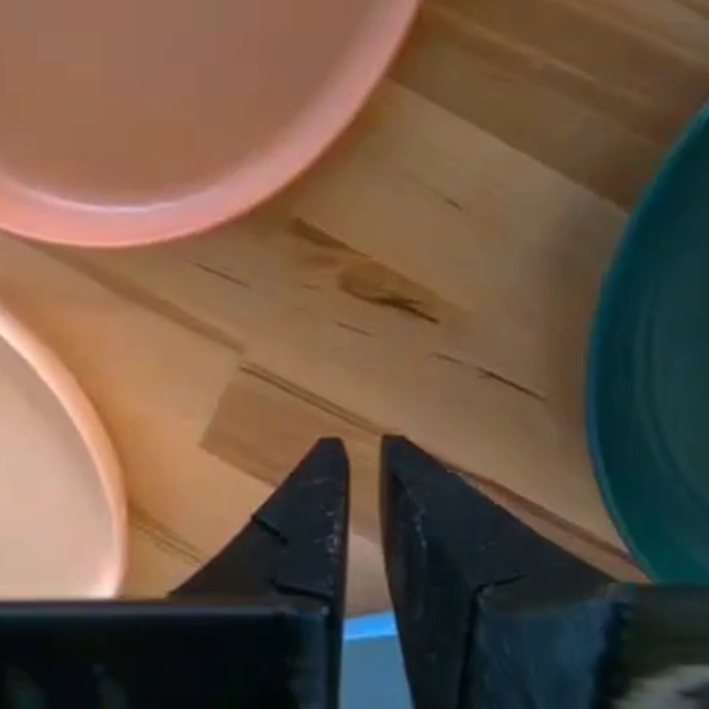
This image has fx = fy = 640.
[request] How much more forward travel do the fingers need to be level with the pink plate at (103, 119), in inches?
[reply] 4.0 in
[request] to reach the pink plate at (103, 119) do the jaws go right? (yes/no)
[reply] No
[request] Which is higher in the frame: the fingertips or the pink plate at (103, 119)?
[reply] The pink plate at (103, 119)
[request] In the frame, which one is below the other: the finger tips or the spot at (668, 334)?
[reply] The finger tips
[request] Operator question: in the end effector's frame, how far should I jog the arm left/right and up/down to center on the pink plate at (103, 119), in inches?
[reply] 2.7 in to the left, 2.2 in up
